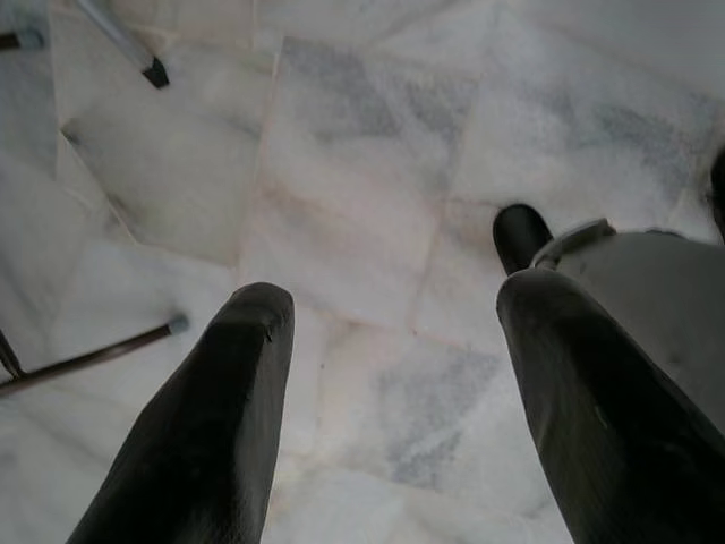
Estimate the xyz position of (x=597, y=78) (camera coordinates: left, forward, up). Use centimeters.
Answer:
(-28.2, 56.1, 23.6)

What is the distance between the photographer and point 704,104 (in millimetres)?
550

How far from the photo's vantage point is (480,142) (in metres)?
0.598

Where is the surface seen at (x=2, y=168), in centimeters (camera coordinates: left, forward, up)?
(57.6, 72.5, 16.4)

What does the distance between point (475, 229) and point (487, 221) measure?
1.9 centimetres

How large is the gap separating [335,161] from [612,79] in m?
0.359

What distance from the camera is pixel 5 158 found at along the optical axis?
719mm

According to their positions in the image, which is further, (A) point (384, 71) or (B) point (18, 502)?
(B) point (18, 502)

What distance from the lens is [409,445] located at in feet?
2.301

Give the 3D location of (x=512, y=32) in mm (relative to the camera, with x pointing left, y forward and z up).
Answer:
(-180, 566, 295)

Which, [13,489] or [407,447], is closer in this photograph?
[407,447]

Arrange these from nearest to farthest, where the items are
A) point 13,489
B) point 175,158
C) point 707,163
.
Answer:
point 707,163, point 175,158, point 13,489

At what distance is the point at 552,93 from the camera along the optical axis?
0.572 meters

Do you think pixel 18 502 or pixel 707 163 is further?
pixel 18 502

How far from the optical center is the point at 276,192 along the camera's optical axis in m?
0.654

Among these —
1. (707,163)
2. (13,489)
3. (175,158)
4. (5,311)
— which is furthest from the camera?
(13,489)

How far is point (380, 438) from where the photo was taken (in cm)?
70.6

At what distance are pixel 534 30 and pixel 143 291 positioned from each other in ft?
2.191

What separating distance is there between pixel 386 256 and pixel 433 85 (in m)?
0.233

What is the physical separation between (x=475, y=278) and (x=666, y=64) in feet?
1.123

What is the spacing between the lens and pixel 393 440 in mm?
703

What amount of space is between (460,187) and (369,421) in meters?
0.371

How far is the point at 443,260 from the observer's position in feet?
2.082
